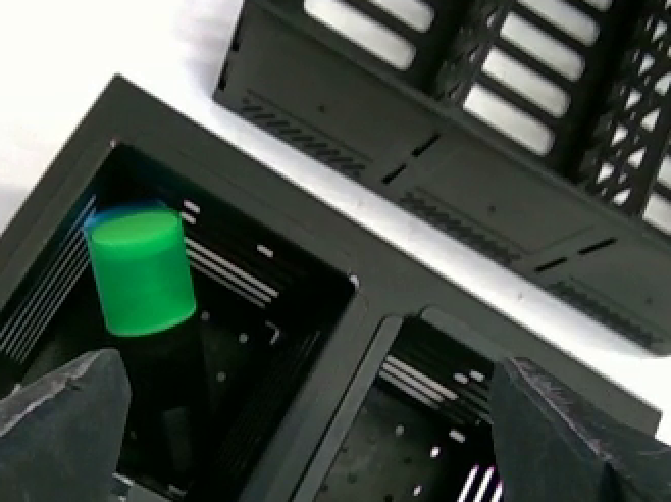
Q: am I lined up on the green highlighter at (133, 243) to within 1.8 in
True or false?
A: False.
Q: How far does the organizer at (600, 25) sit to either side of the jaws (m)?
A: Right 0.145 m.
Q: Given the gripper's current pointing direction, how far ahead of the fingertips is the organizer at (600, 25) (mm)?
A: 293 mm.
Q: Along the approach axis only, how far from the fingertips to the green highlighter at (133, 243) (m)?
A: 0.065 m.
